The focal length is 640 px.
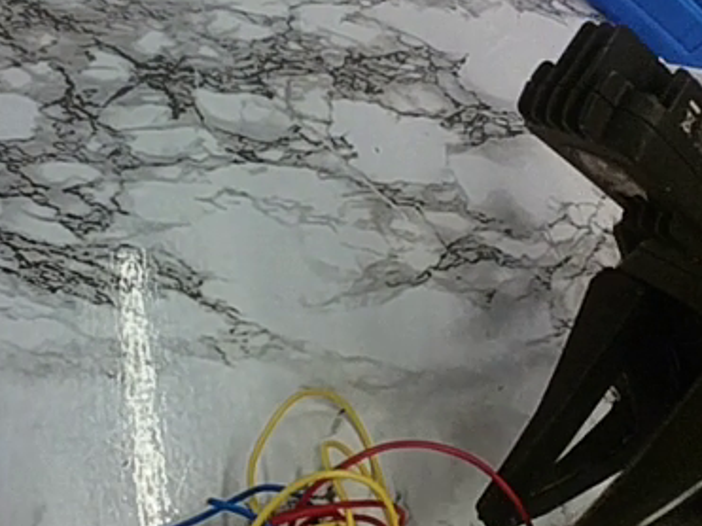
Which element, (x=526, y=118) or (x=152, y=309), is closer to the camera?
(x=526, y=118)

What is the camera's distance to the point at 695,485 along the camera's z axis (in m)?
0.132

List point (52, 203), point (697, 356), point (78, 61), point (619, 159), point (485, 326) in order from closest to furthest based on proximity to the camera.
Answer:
1. point (619, 159)
2. point (697, 356)
3. point (52, 203)
4. point (78, 61)
5. point (485, 326)

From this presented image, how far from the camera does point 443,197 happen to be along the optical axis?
0.270 m

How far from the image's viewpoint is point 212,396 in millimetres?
192

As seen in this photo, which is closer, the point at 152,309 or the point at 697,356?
the point at 697,356

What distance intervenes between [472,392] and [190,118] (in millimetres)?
148

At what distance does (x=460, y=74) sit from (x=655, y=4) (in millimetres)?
196

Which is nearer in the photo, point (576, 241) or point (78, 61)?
point (78, 61)

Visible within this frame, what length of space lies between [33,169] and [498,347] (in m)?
0.186

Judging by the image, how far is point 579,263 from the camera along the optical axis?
0.956 ft

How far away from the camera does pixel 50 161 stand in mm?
199

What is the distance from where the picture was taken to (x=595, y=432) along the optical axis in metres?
0.191

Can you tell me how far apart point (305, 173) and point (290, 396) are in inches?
3.44

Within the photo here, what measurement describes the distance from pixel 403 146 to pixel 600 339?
135 millimetres

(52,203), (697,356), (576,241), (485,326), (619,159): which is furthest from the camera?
(576,241)

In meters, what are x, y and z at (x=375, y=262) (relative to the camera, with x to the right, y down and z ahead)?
(0.009, 0.000, 0.240)

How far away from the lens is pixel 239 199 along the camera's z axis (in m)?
0.226

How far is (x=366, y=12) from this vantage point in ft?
0.992

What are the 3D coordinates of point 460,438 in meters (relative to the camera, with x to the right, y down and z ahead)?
(0.040, 0.063, 0.224)

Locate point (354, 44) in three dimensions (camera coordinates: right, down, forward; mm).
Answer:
(2, -102, 288)

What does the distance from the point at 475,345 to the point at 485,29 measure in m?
0.193

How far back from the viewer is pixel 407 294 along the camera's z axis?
24.1 centimetres
